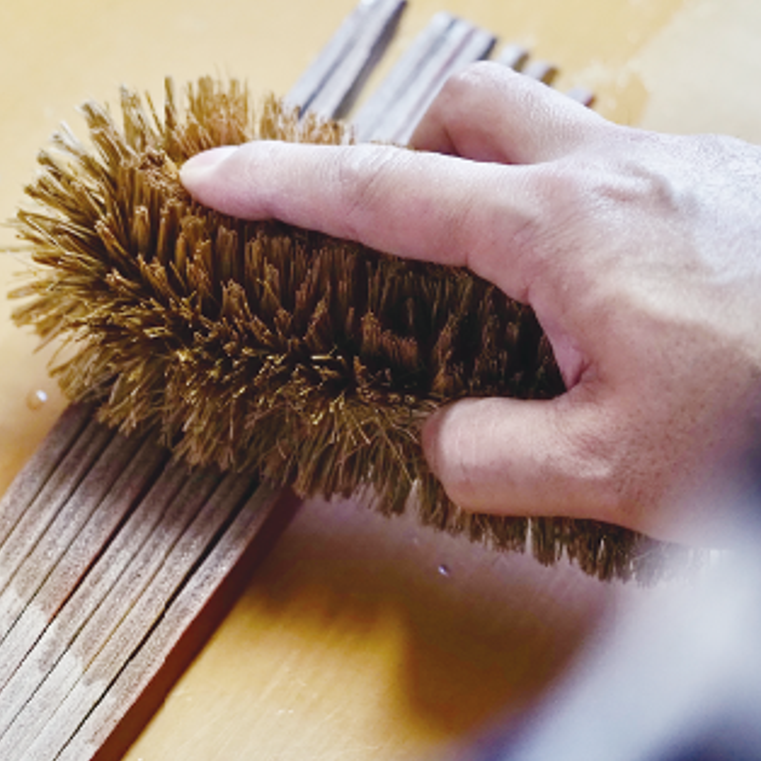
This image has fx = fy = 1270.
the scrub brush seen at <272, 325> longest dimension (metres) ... 0.145
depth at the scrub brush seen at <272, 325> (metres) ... 0.244
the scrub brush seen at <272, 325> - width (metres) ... 0.070
